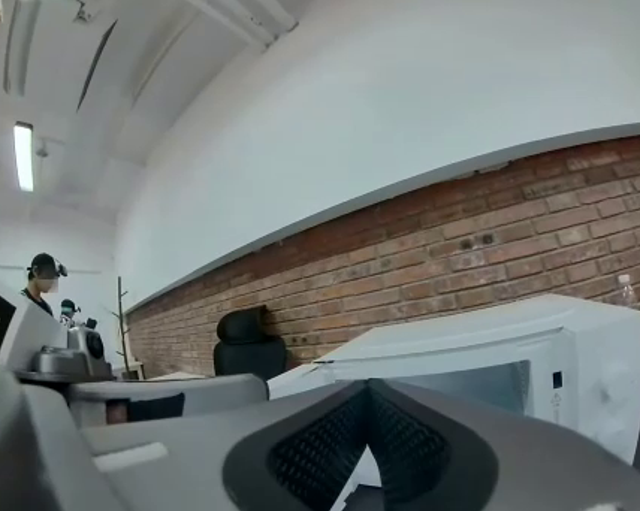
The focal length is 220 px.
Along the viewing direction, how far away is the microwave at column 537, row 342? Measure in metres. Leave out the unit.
0.172
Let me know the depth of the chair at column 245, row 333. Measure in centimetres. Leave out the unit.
105.5
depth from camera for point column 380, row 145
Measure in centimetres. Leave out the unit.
71.8
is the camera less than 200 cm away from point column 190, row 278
Yes.
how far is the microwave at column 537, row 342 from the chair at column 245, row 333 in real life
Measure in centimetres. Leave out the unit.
110.6
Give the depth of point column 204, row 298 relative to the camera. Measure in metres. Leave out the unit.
1.548
